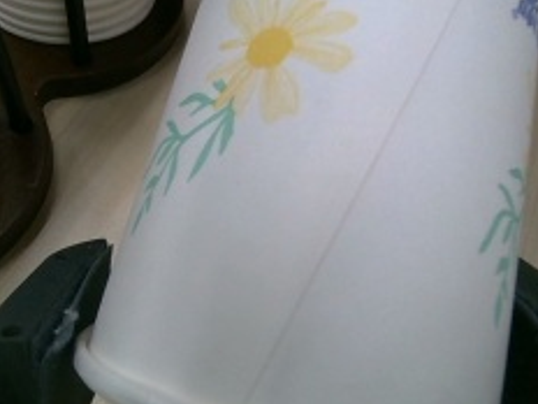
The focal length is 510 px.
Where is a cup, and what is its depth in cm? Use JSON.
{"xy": [328, 214], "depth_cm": 5.0}
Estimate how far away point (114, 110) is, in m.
0.201
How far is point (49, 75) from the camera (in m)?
0.190
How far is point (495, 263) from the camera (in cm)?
5.4
